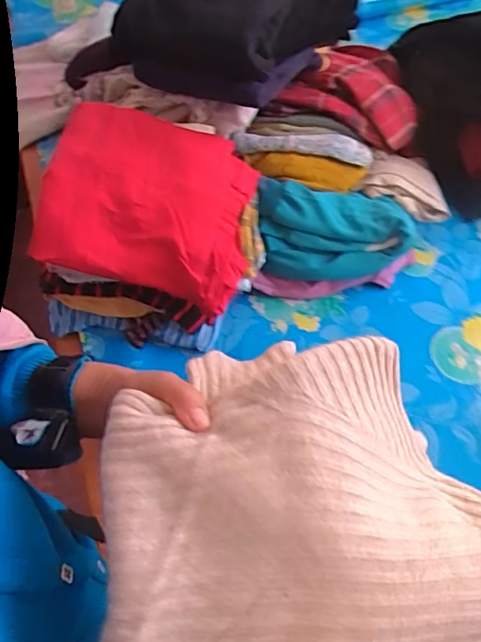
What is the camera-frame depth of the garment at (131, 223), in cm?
80.1
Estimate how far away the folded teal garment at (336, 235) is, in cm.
90.9
